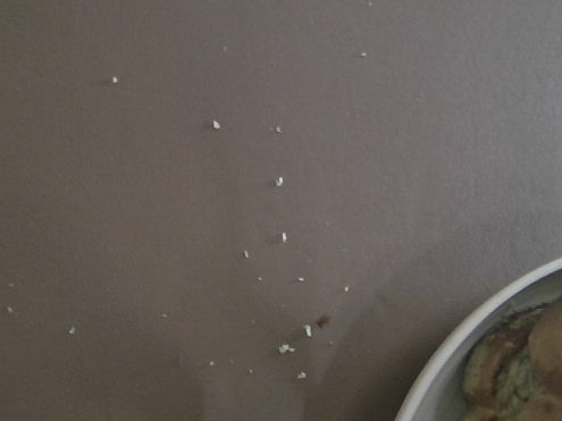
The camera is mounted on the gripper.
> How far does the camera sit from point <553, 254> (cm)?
About 20.1 cm from the camera.
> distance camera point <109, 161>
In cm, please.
Around 16.9 cm.
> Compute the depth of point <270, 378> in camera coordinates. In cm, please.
Estimated at 17.6 cm.
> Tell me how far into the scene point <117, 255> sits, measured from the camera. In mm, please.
Approximately 168 mm.
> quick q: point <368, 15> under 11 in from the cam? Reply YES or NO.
YES
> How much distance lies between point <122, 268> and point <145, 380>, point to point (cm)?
Roughly 3.7 cm.
